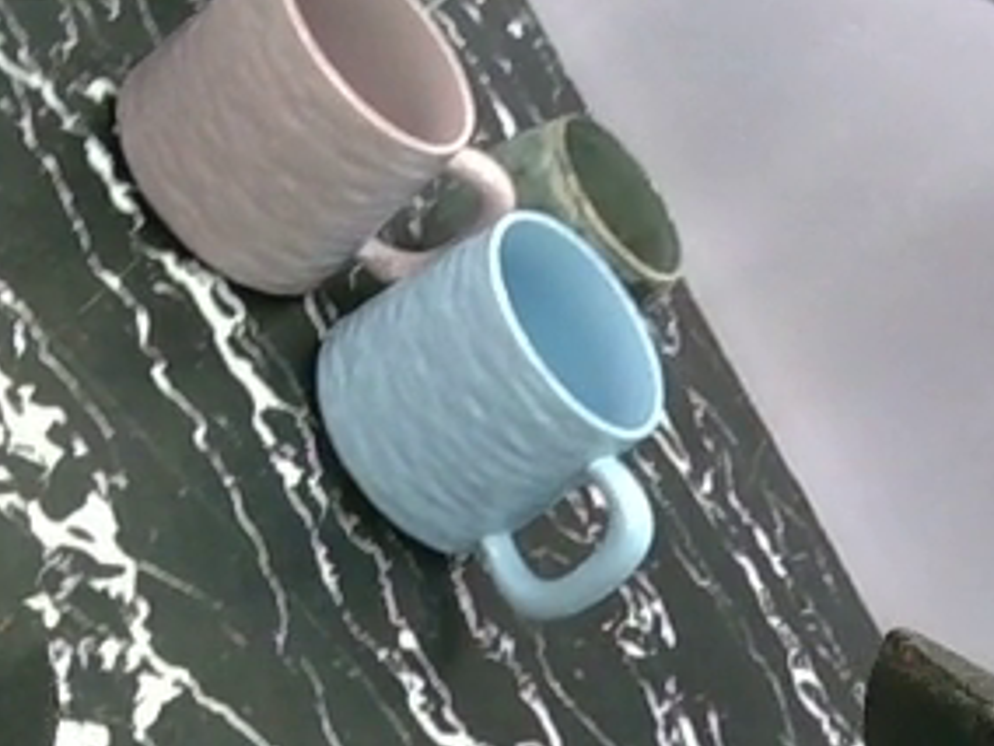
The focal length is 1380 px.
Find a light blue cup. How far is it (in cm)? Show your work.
Location: (488, 387)
Opposite edges: (416, 275), (622, 584)
Apparent size = √((622 - 416)² + (584 - 275)²) = 371 px
Real size ≈ 12.6 cm
Distance = focal length · real size / apparent size = 1380 · 12.6 / 371 = 46.9 cm
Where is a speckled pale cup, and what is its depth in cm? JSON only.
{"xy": [302, 106], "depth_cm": 43.5}
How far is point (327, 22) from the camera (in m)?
0.500
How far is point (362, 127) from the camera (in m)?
0.438
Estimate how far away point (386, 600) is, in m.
0.468
